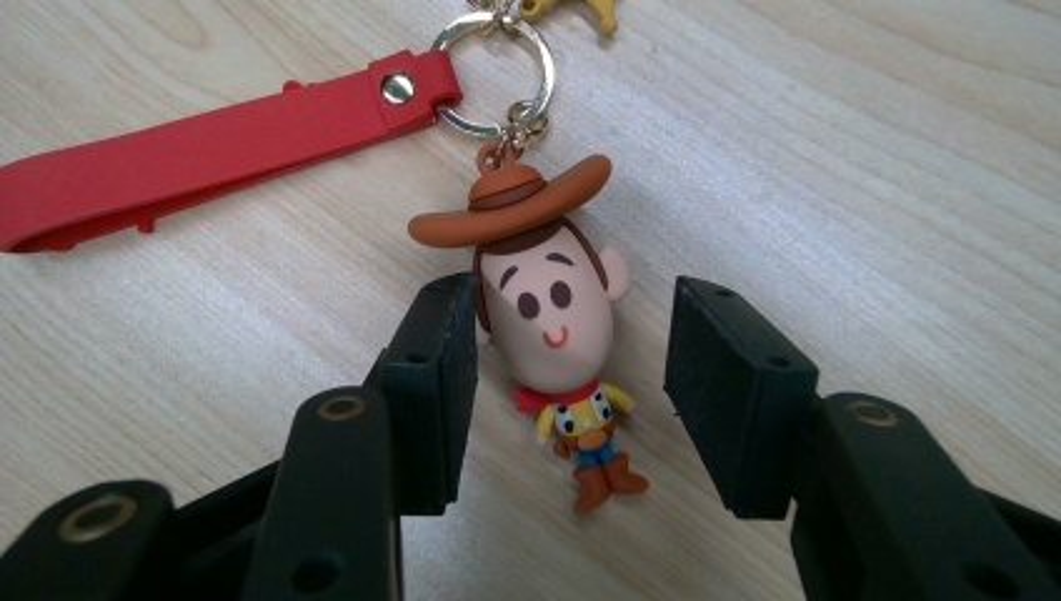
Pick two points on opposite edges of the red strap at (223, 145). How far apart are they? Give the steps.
Actual size: about 1.8 cm
Endpoints: (213, 110), (236, 190)
Size in pixels = sqrt((236 - 213)^2 + (190 - 110)^2) = 83 px
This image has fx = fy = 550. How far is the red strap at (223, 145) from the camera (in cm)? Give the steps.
Distance from the camera = focal length * actual size / size in pixels = 550 * 1.8 / 83 = 11.9 cm
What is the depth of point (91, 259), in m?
0.13
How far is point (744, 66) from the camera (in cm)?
12.7
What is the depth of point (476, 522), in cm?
12.1
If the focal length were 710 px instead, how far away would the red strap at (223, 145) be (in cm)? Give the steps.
Distance from the camera = focal length * actual size / size in pixels = 710 * 1.8 / 83 = 15.4 cm
